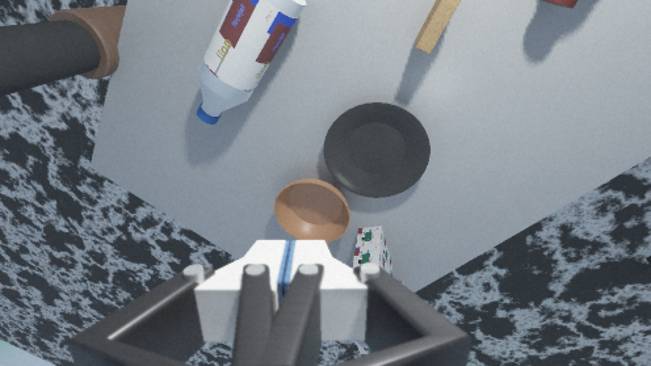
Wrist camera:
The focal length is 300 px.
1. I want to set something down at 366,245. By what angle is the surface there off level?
~90°
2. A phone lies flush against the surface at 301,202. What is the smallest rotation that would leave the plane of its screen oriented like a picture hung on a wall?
~90°
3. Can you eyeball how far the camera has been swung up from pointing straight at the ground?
~34°
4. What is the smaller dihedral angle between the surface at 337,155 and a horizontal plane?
~29°
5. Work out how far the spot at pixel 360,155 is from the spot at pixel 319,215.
~5.4 inches
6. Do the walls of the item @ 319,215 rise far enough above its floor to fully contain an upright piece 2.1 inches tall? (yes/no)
no
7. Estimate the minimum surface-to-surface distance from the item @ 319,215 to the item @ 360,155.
~0.3 inches
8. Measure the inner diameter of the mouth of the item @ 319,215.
~4.8 inches
